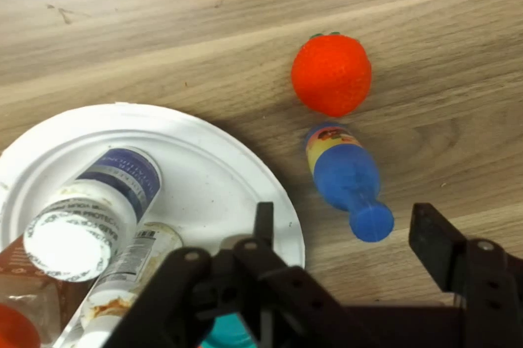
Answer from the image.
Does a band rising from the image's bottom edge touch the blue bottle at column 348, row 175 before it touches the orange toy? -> Yes
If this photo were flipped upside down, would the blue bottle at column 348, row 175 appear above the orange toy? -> Yes
